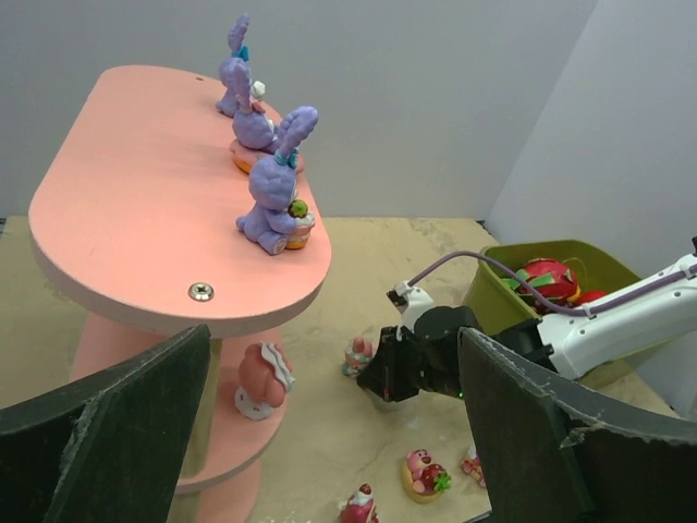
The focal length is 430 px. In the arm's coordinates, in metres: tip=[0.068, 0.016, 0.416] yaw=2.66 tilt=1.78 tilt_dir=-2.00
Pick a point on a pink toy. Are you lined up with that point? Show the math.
Pink toy: pixel (267, 380)
Where the gripper would land if it went straight down: (300, 429)
Gap right in the picture ≈ -0.016 m
Gap up in the picture ≈ 0.110 m
Picture right, in the arm's axes = (cos(yaw), sin(yaw)) = (cos(2.66), sin(2.66)) = (-0.886, 0.463)
Picture up, in the arm's axes = (-sin(yaw), cos(yaw)) = (-0.463, -0.886)
Move = gap right × picture right + gap up × picture up = -0.016 × (-0.886, 0.463) + 0.110 × (-0.463, -0.886) = (-0.037, -0.105) m
Goal = tip + move = (0.068, 0.016) + (-0.037, -0.105) = (0.031, -0.089) m
Length of the move = √((-0.037)² + (-0.105)²) = 0.111 m
Lined up (within 0.02 m)? 0.111 ≥ 0.02, so no
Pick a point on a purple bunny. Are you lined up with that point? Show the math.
Purple bunny: pixel (267, 223)
Where the gripper would land if it went straight down: (300, 429)
Gap right in the picture ≈ -0.037 m
Gap up in the picture ≈ 0.124 m
Picture right, in the arm's axes = (cos(yaw), sin(yaw)) = (cos(2.66), sin(2.66)) = (-0.886, 0.463)
Picture up, in the arm's axes = (-sin(yaw), cos(yaw)) = (-0.463, -0.886)
Move = gap right × picture right + gap up × picture up = -0.037 × (-0.886, 0.463) + 0.124 × (-0.463, -0.886) = (-0.025, -0.127) m
Goal = tip + move = (0.068, 0.016) + (-0.025, -0.127) = (0.043, -0.111) m
Length of the move = √((-0.025)² + (-0.127)²) = 0.129 m
Lined up (within 0.02 m)? 0.129 ≥ 0.02, so no
